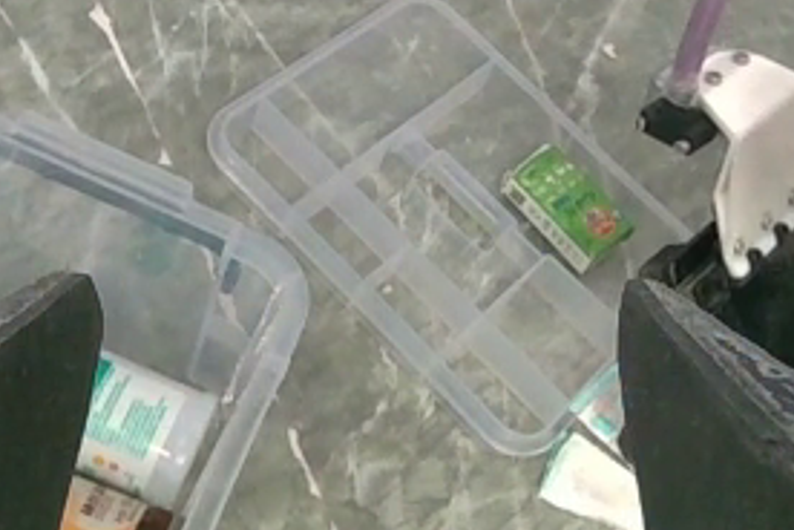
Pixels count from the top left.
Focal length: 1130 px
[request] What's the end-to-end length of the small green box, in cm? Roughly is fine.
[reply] Around 6 centimeters.
